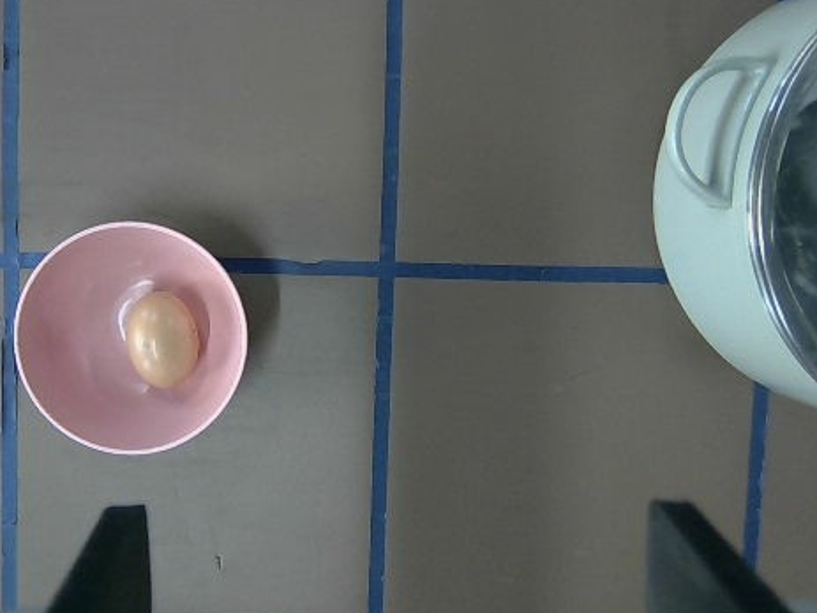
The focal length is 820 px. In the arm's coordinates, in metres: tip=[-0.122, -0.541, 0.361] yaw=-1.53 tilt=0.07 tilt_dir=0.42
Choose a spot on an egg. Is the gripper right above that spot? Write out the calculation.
Egg: pixel (163, 336)
Where the gripper would land: (363, 296)
Gap right in the picture ≈ -0.125 m
Gap up in the picture ≈ -0.022 m
Picture right, in the arm's axes = (cos(yaw), sin(yaw)) = (cos(-1.53), sin(-1.53)) = (0.041, -0.999)
Picture up, in the arm's axes = (-sin(yaw), cos(yaw)) = (0.999, 0.041)
Move = gap right × picture right + gap up × picture up = -0.125 × (0.041, -0.999) + (-0.022) × (0.999, 0.041) = (-0.027, 0.124) m
Goal = tip + move = (-0.122, -0.541) + (-0.027, 0.124) = (-0.149, -0.417) m
Distance to move = √((-0.027)² + 0.124²) = 0.127 m
Lined up (within 0.02 m)? 0.127 ≥ 0.02, so no
